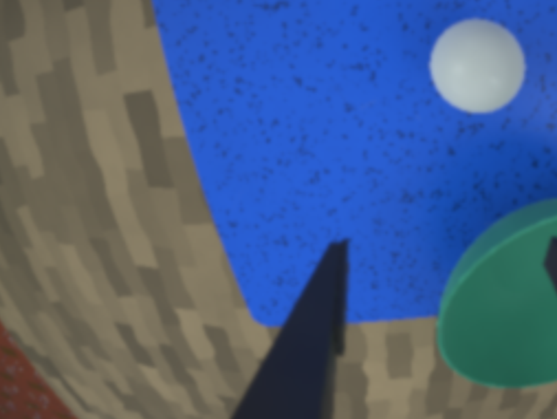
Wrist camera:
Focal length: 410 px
depth to the bowl near (x=518, y=298) (inches): 12.7
the spot at pixel (x=318, y=38) depth estimate (inches): 9.8
the ball near (x=476, y=65) distance from viewpoint (inches): 7.3
